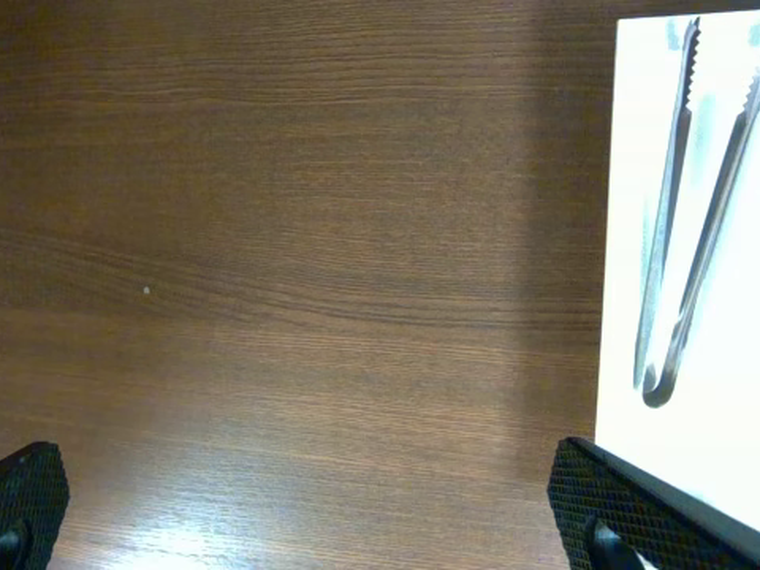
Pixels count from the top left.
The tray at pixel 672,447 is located 0.347 meters from the end effector's fingertips.
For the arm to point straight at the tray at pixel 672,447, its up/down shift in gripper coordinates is 0.172 meters down.
